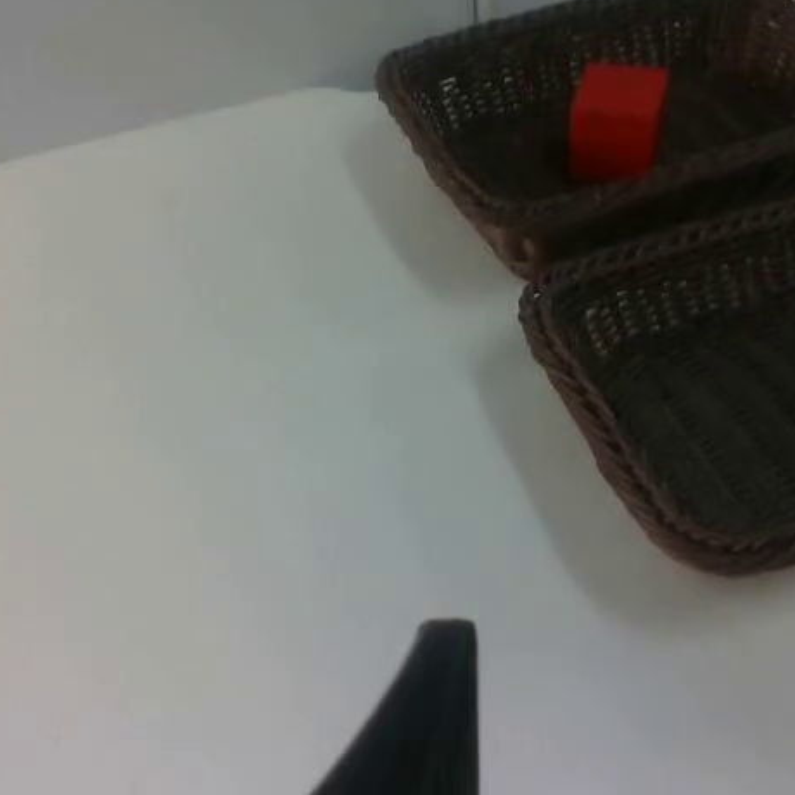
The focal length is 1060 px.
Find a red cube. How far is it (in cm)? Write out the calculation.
Location: (619, 104)
Edge pixels: (570, 121), (660, 127)
Span in the image = √((660 - 570)² + (127 - 121)²) = 90 px
True span ≈ 5.1 cm
Distance = focal length · true span / span in the image = 1060 · 5.1 / 90 = 60.1 cm
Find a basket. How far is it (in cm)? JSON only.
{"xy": [695, 346], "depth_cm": 55.5}
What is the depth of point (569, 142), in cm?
62.8
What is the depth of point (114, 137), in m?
0.73
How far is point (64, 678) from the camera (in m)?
0.45
